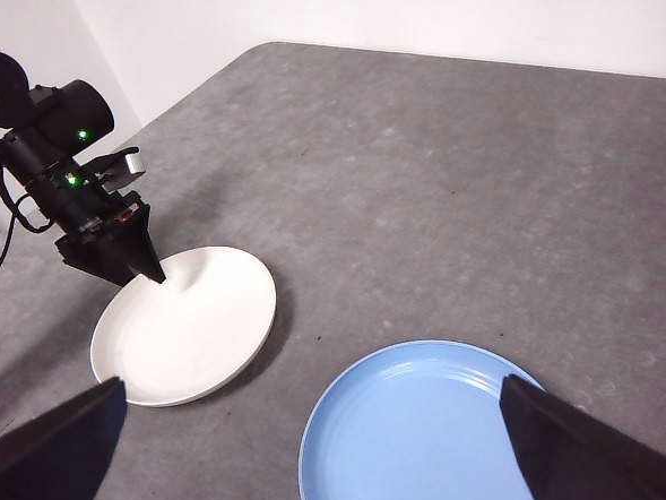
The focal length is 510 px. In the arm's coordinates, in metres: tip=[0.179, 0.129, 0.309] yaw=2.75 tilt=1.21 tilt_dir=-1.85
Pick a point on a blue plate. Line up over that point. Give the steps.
Blue plate: at (427, 446)
Spot straight below the gripper: below the picture
Offset right in the picture: about 0.012 m
Offset up in the picture: about 0.127 m
Picture right, in the arm's axes = (cos(yaw), sin(yaw)) = (cos(2.75), sin(2.75)) = (-0.924, 0.382)
Picture up, in the arm's axes = (-sin(yaw), cos(yaw)) = (-0.382, -0.924)
Move = offset right * picture right + offset up * picture up = 0.012 * (-0.924, 0.382) + 0.127 * (-0.382, -0.924) = (-0.060, -0.113) m
New position = tip + move = (0.179, 0.129) + (-0.060, -0.113) = (0.119, 0.016) m
Length of the move = sqrt((-0.060)^2 + (-0.113)^2) = 0.128 m
Lined up already (within 0.02 m)? 0.128 >= 0.02, so no
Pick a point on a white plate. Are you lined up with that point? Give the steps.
White plate: at (187, 328)
Spot straight below the gripper: below the picture
Offset right in the picture: about -0.215 m
Offset up in the picture: about 0.282 m
Picture right, in the arm's axes = (cos(yaw), sin(yaw)) = (cos(2.75), sin(2.75)) = (-0.924, 0.382)
Picture up, in the arm's axes = (-sin(yaw), cos(yaw)) = (-0.382, -0.924)
Move = offset right * picture right + offset up * picture up = -0.215 * (-0.924, 0.382) + 0.282 * (-0.382, -0.924) = (0.091, -0.343) m
New position = tip + move = (0.179, 0.129) + (0.091, -0.343) = (0.270, -0.214) m
Length of the move = sqrt(0.091^2 + (-0.343)^2) = 0.355 m
Lined up (within 0.02 m)? 0.355 >= 0.02, so no
